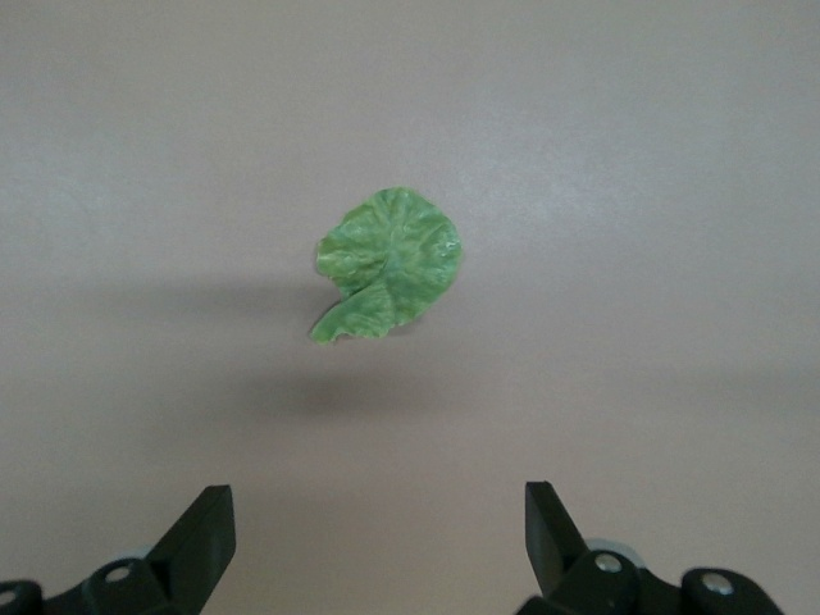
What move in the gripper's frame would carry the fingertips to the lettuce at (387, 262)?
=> 0.8 centimeters left / 7.0 centimeters up / 25.2 centimeters forward
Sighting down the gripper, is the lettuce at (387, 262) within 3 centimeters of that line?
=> no
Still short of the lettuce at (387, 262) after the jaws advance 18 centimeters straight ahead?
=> yes
